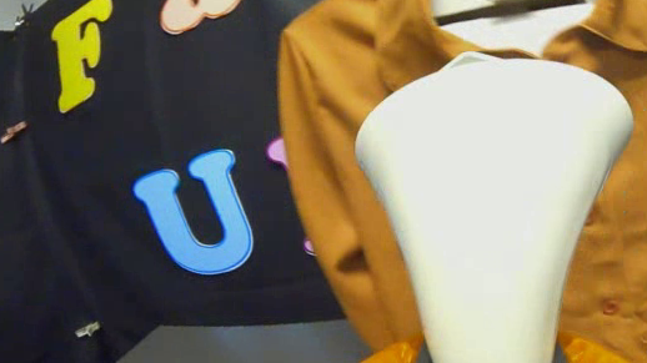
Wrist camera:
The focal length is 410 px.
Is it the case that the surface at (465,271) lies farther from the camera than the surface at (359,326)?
no
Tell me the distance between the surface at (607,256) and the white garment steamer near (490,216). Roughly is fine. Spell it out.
twenty-three centimetres
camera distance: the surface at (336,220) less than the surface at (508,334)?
no
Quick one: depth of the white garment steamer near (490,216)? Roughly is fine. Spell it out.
eleven centimetres
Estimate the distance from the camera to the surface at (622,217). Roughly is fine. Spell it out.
twenty-five centimetres
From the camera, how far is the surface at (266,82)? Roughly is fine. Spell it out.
ninety-two centimetres
